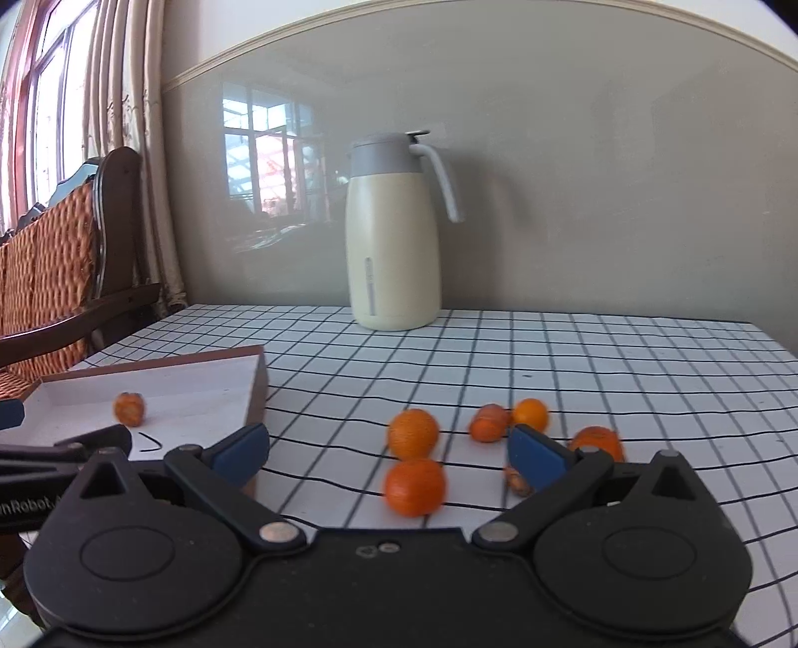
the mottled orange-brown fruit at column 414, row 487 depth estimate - 209 mm
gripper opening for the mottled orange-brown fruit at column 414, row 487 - 39 mm
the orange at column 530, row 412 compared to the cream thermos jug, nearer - The orange
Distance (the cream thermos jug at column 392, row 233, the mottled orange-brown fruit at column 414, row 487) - 353 mm
